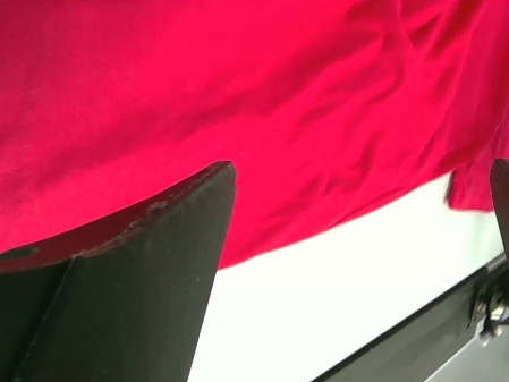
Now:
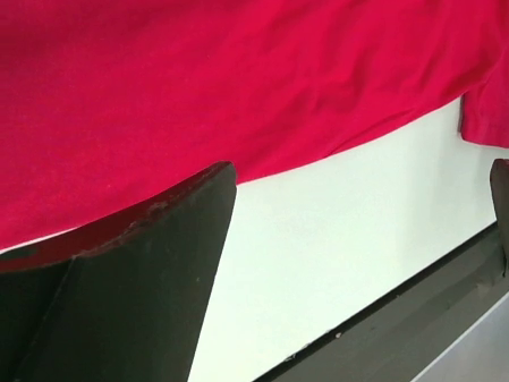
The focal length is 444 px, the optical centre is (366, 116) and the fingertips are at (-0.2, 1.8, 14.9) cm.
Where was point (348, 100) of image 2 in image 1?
[355, 180]
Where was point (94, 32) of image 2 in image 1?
[149, 138]
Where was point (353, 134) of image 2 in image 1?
[354, 208]
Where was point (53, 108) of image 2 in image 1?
[105, 205]
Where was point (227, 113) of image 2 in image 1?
[249, 198]
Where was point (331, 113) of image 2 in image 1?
[339, 193]
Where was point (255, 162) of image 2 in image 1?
[267, 238]
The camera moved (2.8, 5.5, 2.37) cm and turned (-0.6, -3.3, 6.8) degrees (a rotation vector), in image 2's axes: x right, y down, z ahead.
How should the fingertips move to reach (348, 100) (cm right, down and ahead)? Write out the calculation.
Match in image 1: (355, 180)
Lens distortion: small
Without the rotation = (355, 180) rotated by (0.6, 3.3, -6.8) degrees = (388, 175)
Parallax in y = 175 − 100 = 75 px
Pixels from centre = 175 − 116 = 59 px
Depth = (focal length × move down − pixels from centre × move ahead) ÷ parallax = (444 × 5.5 − 59 × 2.37) ÷ 75 = (2442 − 139.83) ÷ 75 = 2302.17 ÷ 75 = 30.7 cm
Right of the camera = (x − centre x) × depth ÷ focal length = (348 − 366) × 30.7 ÷ 444 = -1.2 cm
Down from the camera = (y − centre y) × depth ÷ focal length = (100 − 116) × 30.7 ÷ 444 = -1.1 cm
Offset = (right, down, depth) − fingertips = (-1.2, -1.1, 30.7) − (-0.2, 1.8, 14.9) = (-1.0, -2.9, 15.8) cm
Between the fingers? no
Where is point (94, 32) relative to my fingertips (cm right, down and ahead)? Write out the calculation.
Match in image 1: (149, 138)
Lens distortion: small
Without the rotation = (149, 138) rotated by (0.6, 3.3, -6.8) degrees = (184, 156)
Parallax in y = 156 − 32 = 124 px
Pixels from centre = 156 − 116 = 40 px
Depth = (focal length × move down − pixels from centre × move ahead) ÷ parallax = (444 × 5.5 − 40 × 2.37) ÷ 124 = (2442 − 94.8) ÷ 124 = 2347.2 ÷ 124 = 18.9 cm
Right of the camera ≈ -11.7 cm
Down from the camera ≈ -3.7 cm
Offset = (right, down, depth) − fingertips = (-11.7, -3.7, 18.9) − (-0.2, 1.8, 14.9) = (-11.5, -5.5, 4.0) cm
Between the fingers? no
